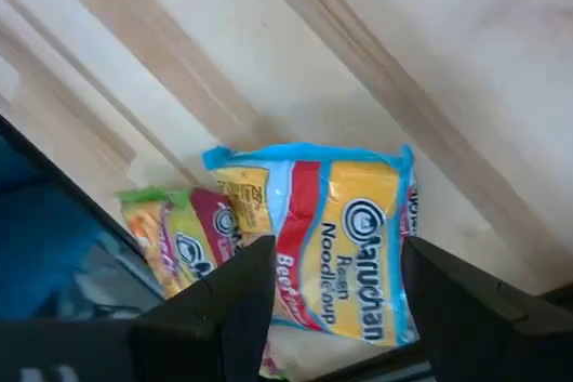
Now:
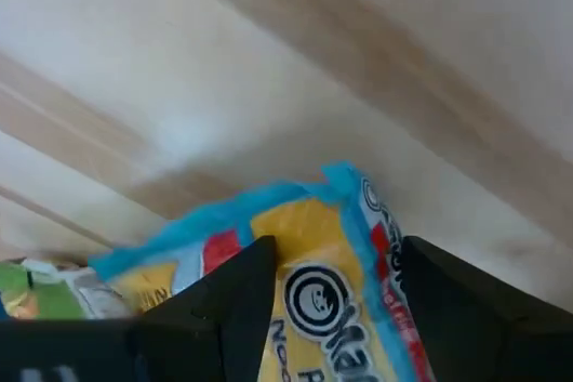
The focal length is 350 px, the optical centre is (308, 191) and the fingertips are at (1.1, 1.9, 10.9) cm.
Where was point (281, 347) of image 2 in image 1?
[327, 240]
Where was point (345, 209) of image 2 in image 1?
[402, 175]
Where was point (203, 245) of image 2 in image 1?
[292, 166]
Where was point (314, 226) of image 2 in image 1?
[378, 179]
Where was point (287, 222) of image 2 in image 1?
[360, 171]
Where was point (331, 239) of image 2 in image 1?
[386, 189]
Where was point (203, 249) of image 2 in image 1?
[292, 169]
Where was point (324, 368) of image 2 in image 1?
[354, 257]
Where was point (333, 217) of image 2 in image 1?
[393, 178]
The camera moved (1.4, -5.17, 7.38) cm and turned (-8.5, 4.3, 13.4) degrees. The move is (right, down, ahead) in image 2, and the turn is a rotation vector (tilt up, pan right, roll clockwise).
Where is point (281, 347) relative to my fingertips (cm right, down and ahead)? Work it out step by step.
Same point in image 1: (327, 240)
Lens distortion: small
Corrected for the turn = (327, 240) rotated by (8.5, -4.3, -13.4) degrees = (306, 186)
Shift in y = 186 - 347 = -161 px
Pixels from centre = 186 - 191 = -5 px
Depth = (focal length * move down - pixels from centre * move ahead) / shift = (350 * (-5.17) - (-5) * 7.38) / (-161) = (-1809.5 - (-36.9)) / (-161) = -1772.6 / (-161) = 11.0 cm
Right of the camera = (x - centre x) * depth / focal length = (281 - 308) * 11.0 / 350 = -0.8 cm
Down from the camera = (y - centre y) * depth / focal length = (347 - 191) * 11.0 / 350 = 4.9 cm
From the fingertips = (right, down, depth) - fingertips = (-0.8, 4.9, 11.0) - (1.1, 1.9, 10.9) = (-1.9, 3.0, 0.1) cm
Would closing now pinch that exact spot? no
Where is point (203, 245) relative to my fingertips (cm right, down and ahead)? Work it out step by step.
Same point in image 1: (292, 166)
Lens distortion: small
Corrected for the turn = (292, 166) rotated by (8.5, -4.3, -13.4) degrees = (253, 121)
Shift in y = 121 - 245 = -124 px
Pixels from centre = 121 - 191 = -70 px
Depth = (focal length * move down - pixels from centre * move ahead) / shift = (350 * (-5.17) - (-70) * 7.38) / (-124) = (-1809.5 - (-516.6)) / (-124) = -1292.9 / (-124) = 10.4 cm
Right of the camera = (x - centre x) * depth / focal length = (203 - 308) * 10.4 / 350 = -3.1 cm
Down from the camera = (y - centre y) * depth / focal length = (245 - 191) * 10.4 / 350 = 1.6 cm
From the fingertips = (right, down, depth) - fingertips = (-3.1, 1.6, 10.4) - (1.1, 1.9, 10.9) = (-4.2, -0.3, -0.5) cm
Would closing now pinch that exact spot? maybe
